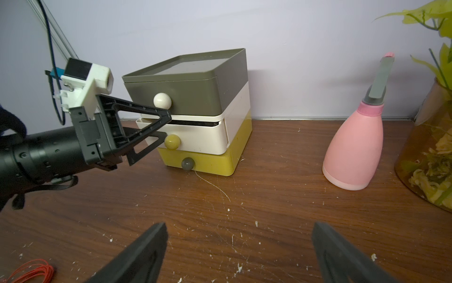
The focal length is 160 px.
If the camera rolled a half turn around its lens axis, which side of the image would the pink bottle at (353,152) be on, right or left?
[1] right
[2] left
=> [2]
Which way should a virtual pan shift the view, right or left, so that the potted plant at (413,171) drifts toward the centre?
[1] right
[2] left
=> [1]
